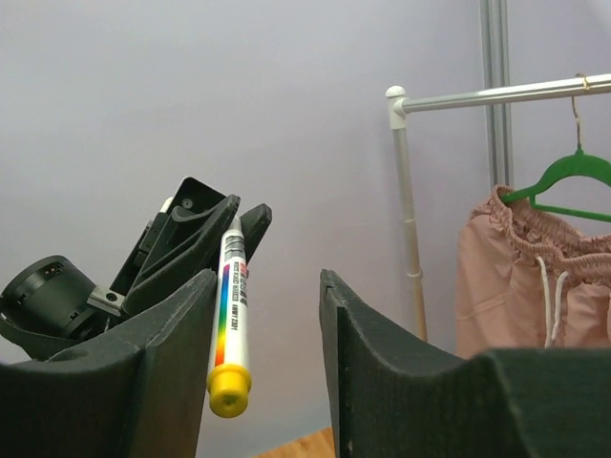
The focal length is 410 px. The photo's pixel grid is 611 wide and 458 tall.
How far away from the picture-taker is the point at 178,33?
0.593 meters

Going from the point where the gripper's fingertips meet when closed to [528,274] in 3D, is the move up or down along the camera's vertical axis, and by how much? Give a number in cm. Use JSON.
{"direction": "down", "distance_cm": 3.9}

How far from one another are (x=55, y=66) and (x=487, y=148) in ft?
2.478

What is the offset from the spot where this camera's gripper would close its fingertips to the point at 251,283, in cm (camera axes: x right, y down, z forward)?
(-8.1, 7.6, 55.8)

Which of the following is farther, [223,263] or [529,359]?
[223,263]

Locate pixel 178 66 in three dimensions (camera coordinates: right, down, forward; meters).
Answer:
(-0.191, -0.243, 0.601)

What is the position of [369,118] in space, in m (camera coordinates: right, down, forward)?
(0.111, -0.192, 0.721)

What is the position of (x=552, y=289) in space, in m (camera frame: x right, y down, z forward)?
(0.291, 0.072, 0.498)

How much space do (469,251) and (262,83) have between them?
1.365 feet

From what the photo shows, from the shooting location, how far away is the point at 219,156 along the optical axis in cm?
64.7

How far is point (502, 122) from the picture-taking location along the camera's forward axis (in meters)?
0.787

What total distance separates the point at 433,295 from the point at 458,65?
44.1cm

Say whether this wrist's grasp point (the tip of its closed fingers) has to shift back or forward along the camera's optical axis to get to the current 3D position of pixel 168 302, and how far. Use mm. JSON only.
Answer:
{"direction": "back", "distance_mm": 38}

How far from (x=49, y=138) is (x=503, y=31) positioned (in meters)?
0.795

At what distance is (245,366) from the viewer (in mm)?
97

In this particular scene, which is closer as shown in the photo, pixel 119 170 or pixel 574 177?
pixel 574 177

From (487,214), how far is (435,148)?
22.1 cm

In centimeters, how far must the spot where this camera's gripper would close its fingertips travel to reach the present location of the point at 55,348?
19.5

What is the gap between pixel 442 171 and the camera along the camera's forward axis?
0.793m

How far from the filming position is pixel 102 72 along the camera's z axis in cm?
56.9

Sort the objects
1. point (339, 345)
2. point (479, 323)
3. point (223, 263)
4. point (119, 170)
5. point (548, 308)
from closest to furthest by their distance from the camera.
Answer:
point (339, 345)
point (223, 263)
point (548, 308)
point (119, 170)
point (479, 323)

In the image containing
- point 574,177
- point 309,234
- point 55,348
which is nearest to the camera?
point 55,348

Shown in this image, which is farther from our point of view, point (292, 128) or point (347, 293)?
point (292, 128)

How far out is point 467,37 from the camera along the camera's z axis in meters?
0.754

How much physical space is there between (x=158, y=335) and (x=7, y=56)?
631 millimetres

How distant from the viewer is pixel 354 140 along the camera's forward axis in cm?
71.9

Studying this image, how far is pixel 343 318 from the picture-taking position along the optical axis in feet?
0.331
